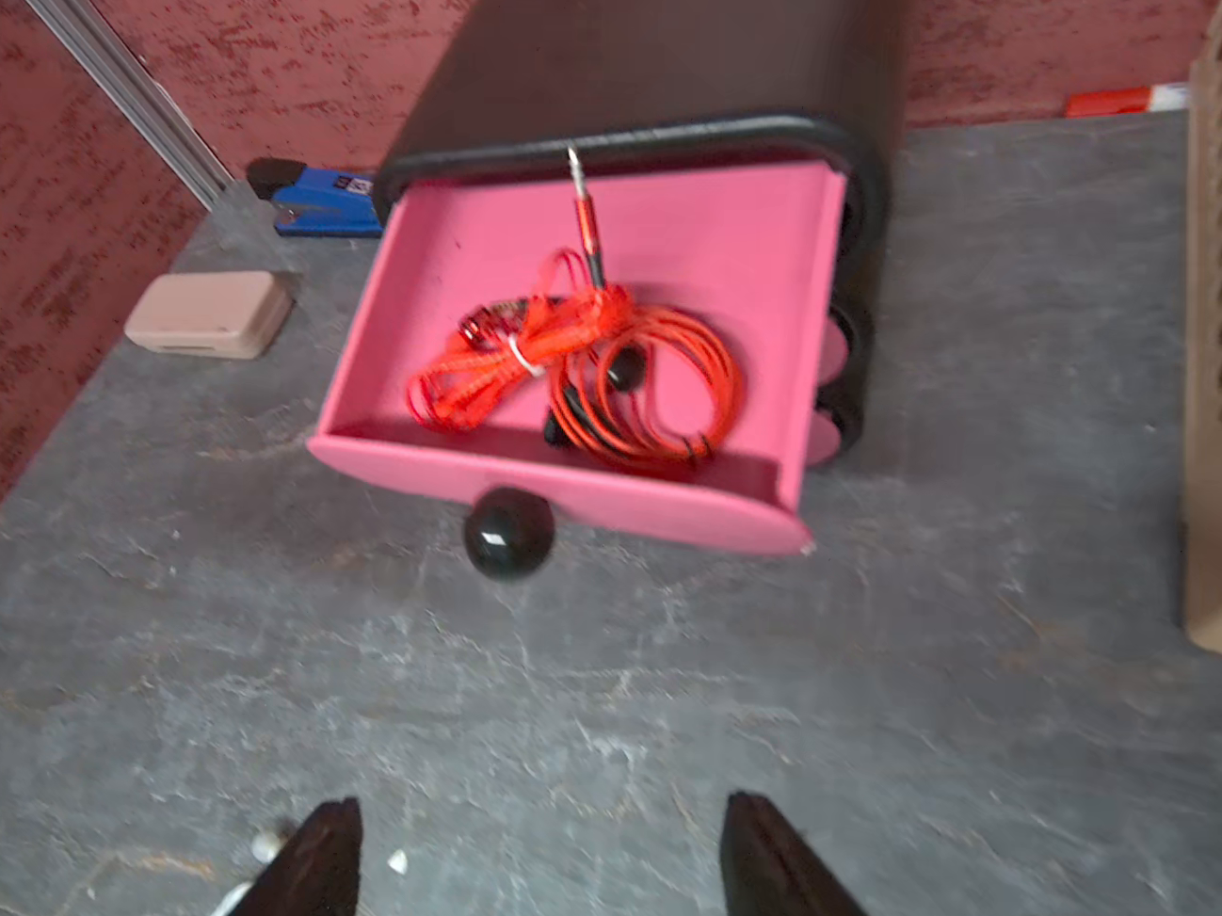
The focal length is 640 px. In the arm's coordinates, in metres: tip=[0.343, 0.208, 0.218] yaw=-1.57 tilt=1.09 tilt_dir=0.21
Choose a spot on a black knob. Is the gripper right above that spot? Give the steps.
Black knob: at (509, 528)
Spot straight below the gripper: (719, 896)
Offset right in the image ≈ -0.031 m
Offset up in the image ≈ 0.085 m
Image right, in the arm's axes = (cos(yaw), sin(yaw)) = (cos(-1.57), sin(-1.57)) = (0.001, -1.000)
Image up, in the arm's axes = (-sin(yaw), cos(yaw)) = (1.000, 0.001)
Move = offset right · image right + offset up · image up = -0.031 · (0.001, -1.000) + 0.085 · (1.000, 0.001) = (0.085, 0.031) m
Goal = tip + move = (0.343, 0.208) + (0.085, 0.031) = (0.428, 0.239) m
Length of the move = √(0.085² + 0.031²) = 0.090 m
Lined up (within 0.02 m)? 0.090 ≥ 0.02, so no
